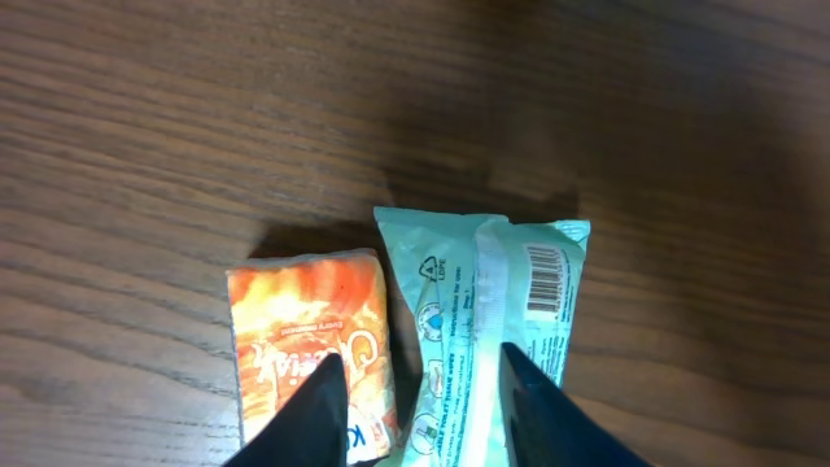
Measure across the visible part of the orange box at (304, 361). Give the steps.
Physical span ≈ 5.0 cm
Opposite edges: (239, 368), (389, 353)
Span in pixels = √((389 - 239)² + (368 - 353)²) = 151 px
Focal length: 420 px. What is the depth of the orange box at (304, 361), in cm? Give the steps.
Distance from the camera = focal length · physical span / span in pixels = 420 · 5.0 / 151 = 13.9 cm
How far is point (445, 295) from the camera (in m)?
0.134
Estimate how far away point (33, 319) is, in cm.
15.6
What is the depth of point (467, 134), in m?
0.169
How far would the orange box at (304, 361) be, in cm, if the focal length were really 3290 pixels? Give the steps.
Distance from the camera = focal length · physical span / span in pixels = 3290 · 5.0 / 151 = 108.9 cm
